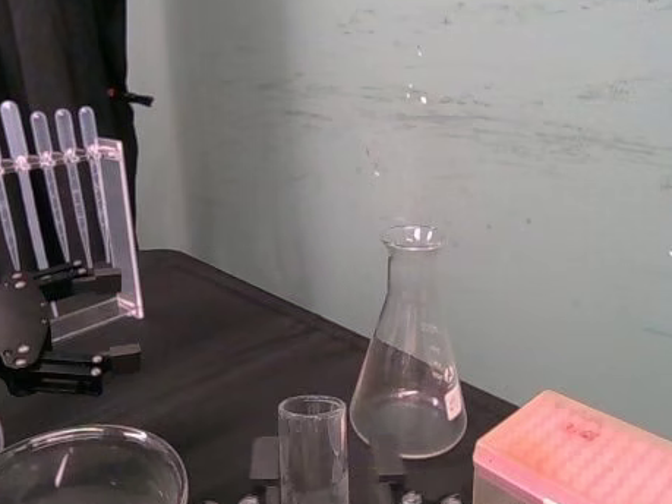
What is the range offset of pixel 98,330 behind pixel 624,471, in metres? Number only. Answer: 0.279
Which sits closer to the camera, pixel 141,21 or pixel 625,90, in this frame? Answer: pixel 625,90
Which of these is closer to the viewer: pixel 299,239 or pixel 201,339? Answer: pixel 201,339
Tell me how far into the scene pixel 652,375 sits, measured from the camera. Use metres. Number only. Answer: 0.662
